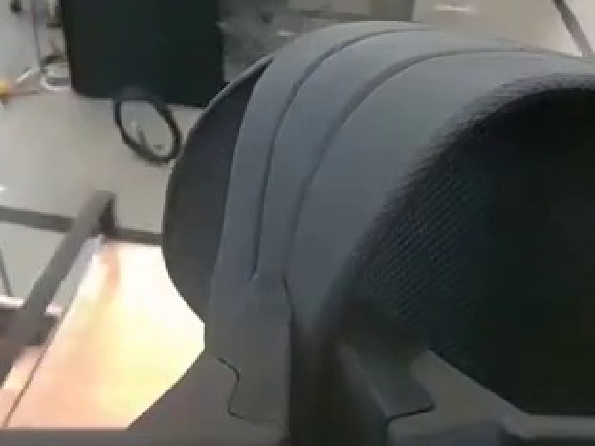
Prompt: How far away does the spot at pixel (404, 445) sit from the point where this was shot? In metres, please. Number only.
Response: 0.061

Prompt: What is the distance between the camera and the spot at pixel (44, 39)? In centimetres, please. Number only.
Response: 284.7

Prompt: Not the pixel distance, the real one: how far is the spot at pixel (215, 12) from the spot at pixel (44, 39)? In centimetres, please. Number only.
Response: 110.7

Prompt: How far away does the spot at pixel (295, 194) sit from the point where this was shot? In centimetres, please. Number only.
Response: 10.8

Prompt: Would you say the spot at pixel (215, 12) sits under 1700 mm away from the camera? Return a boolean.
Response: false

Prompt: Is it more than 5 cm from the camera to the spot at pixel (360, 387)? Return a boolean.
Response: true

